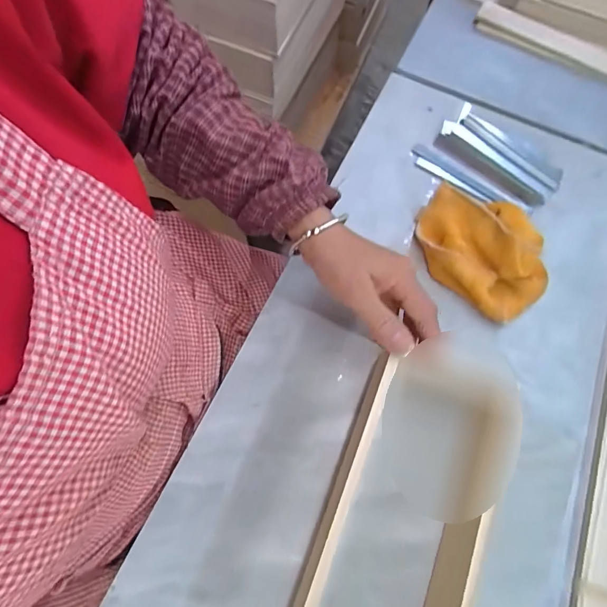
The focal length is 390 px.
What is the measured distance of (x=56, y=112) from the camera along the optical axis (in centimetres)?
17.4

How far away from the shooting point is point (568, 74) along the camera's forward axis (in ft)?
1.504

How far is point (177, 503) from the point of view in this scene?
31.6 cm

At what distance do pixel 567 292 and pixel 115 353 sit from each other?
1.303 feet

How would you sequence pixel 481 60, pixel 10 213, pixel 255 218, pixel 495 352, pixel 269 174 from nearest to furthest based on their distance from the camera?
1. pixel 10 213
2. pixel 269 174
3. pixel 255 218
4. pixel 495 352
5. pixel 481 60

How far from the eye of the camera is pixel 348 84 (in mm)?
793

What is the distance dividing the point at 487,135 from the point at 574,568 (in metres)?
0.407

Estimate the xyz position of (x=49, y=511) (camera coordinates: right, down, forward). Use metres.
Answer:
(-0.108, 0.088, 0.166)

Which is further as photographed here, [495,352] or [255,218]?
[495,352]

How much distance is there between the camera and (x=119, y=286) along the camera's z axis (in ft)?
0.583

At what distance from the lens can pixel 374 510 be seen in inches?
12.28

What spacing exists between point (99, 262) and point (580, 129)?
512mm

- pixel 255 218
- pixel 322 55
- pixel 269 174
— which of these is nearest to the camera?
pixel 269 174

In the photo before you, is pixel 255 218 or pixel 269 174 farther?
pixel 255 218

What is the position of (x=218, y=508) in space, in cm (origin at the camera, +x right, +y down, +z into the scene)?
(-6.9, 16.5, 31.5)

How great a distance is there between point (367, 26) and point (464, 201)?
0.539 metres

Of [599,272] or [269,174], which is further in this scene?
[599,272]

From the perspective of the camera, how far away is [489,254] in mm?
367

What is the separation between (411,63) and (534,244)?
0.258 meters

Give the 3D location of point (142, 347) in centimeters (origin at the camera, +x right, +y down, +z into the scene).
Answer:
(-7.9, 2.1, 19.1)

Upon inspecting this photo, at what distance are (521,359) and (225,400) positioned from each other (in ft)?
0.887

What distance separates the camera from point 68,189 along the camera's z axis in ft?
0.525

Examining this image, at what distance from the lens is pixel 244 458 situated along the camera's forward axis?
12.82 inches
